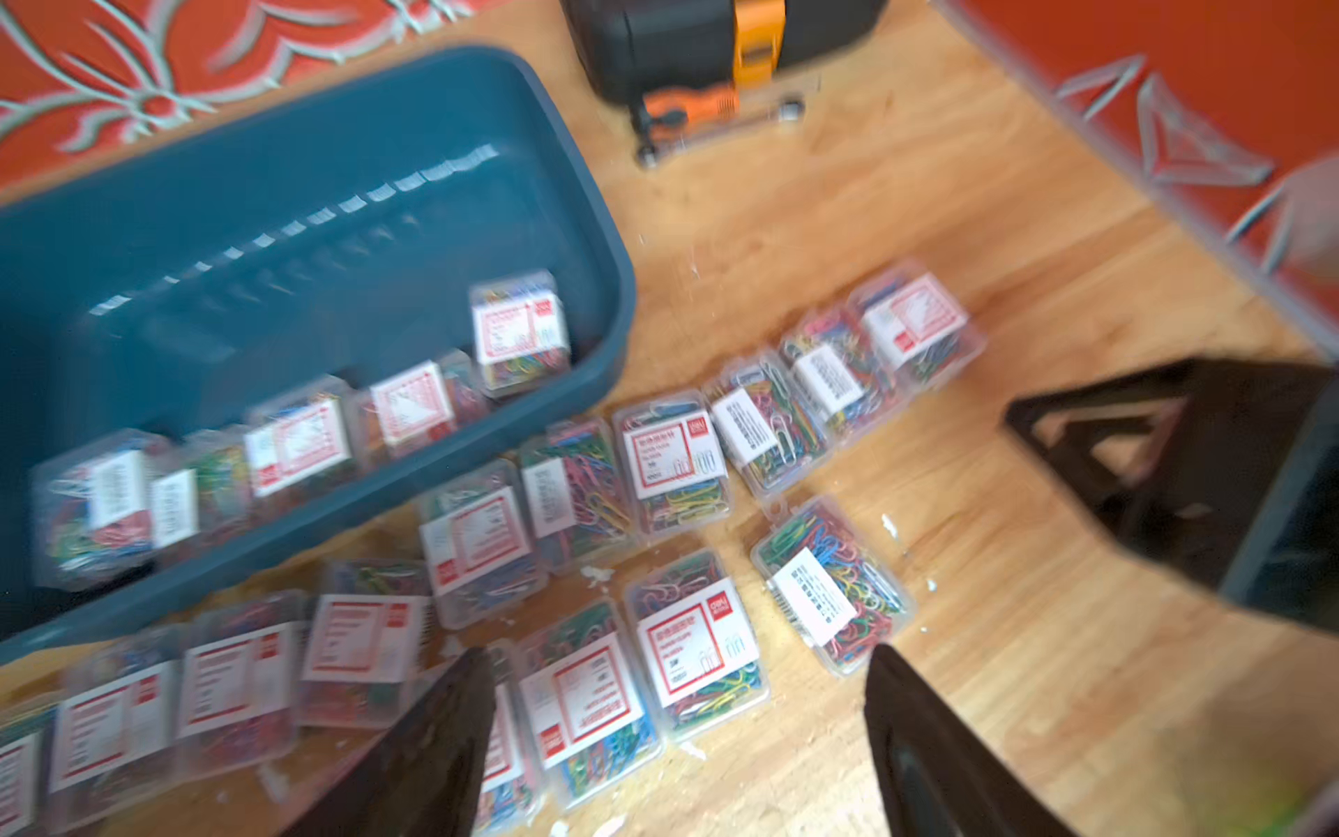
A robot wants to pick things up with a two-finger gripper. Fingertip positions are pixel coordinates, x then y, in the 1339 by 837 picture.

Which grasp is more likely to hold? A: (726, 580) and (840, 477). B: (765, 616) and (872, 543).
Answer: B

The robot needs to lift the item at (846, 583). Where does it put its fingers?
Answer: [[764, 628], [875, 538]]

